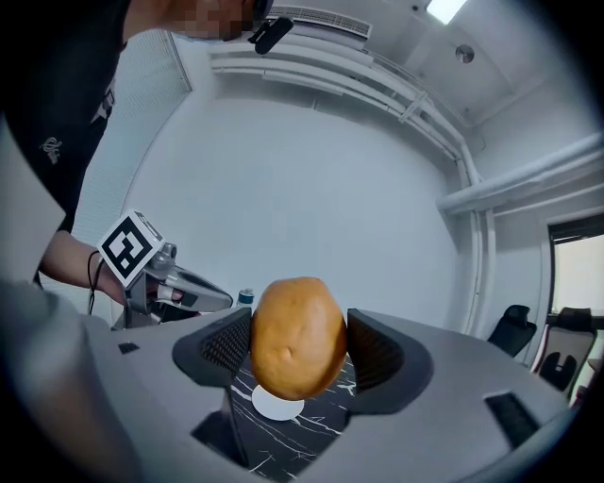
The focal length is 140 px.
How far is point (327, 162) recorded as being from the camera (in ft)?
3.600

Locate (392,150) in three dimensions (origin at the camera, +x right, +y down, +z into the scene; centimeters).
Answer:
(97.8, -96.4, 124.0)

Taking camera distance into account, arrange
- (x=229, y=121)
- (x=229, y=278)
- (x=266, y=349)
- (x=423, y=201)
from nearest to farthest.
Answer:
(x=266, y=349), (x=229, y=278), (x=229, y=121), (x=423, y=201)

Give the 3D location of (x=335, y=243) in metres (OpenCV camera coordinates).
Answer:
(0.249, 0.033, 1.028)

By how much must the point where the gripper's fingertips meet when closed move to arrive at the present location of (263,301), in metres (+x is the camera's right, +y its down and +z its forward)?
(-0.019, -0.011, -0.016)

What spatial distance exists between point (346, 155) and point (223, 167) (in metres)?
1.051

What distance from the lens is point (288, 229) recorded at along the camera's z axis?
992 millimetres

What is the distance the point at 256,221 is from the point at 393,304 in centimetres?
130.5

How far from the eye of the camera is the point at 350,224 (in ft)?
3.482

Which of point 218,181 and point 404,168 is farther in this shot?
point 404,168

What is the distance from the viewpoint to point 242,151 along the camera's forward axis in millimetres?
1005

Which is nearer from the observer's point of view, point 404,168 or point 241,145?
point 241,145

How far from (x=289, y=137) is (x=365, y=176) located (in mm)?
753

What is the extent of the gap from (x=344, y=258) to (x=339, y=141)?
1.048 meters

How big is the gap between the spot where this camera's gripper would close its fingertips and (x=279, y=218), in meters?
0.920

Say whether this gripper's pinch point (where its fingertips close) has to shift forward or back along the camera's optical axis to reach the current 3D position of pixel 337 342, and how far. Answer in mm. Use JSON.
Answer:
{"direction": "back", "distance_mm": 35}

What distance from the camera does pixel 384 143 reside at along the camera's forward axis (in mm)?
1234

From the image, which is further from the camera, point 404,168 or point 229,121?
point 404,168

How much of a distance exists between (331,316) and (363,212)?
3.779 ft

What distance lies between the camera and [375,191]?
3.714 ft

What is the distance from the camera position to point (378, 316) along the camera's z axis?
0.229 ft

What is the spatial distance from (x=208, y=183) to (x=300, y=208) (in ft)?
2.436

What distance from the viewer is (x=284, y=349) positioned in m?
0.062

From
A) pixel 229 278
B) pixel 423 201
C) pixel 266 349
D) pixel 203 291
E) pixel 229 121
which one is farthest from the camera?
pixel 423 201

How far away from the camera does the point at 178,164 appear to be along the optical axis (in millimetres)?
902

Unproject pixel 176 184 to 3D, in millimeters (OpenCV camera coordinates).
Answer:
(-1002, -443, 886)

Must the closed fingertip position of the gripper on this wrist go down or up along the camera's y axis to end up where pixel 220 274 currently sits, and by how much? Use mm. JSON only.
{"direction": "down", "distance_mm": 192}
